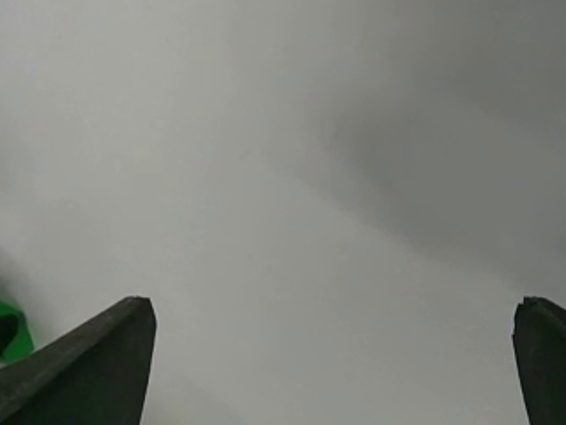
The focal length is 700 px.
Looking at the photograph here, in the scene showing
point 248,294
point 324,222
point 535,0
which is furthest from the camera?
point 248,294

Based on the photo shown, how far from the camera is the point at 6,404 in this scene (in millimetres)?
91

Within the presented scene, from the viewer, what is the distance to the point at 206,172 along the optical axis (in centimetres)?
27.1

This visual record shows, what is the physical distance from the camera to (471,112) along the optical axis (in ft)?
0.624

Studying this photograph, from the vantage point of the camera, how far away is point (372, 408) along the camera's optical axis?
27.4cm

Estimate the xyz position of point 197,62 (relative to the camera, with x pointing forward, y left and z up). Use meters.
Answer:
(0.248, 0.030, 0.052)

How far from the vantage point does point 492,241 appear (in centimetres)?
20.4

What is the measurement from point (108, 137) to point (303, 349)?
0.120 metres

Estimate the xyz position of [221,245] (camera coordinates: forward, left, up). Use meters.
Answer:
(0.285, 0.024, -0.013)

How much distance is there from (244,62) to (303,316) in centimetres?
10.1

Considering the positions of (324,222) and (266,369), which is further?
(266,369)

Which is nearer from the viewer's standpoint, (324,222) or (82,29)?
(324,222)

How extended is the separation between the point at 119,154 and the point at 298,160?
0.320ft

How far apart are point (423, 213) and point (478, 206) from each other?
0.020 m

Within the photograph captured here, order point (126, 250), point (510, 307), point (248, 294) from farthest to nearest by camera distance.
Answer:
1. point (126, 250)
2. point (248, 294)
3. point (510, 307)

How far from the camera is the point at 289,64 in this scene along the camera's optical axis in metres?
0.223

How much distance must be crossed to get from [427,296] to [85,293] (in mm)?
210

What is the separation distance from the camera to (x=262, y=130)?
24.3 cm

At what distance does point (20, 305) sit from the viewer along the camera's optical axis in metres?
0.434

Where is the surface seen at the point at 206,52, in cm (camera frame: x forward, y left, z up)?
(24.3, 2.6, 5.5)

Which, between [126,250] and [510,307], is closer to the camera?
[510,307]

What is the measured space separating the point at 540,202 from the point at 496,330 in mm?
50

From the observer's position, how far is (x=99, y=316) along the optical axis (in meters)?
0.135
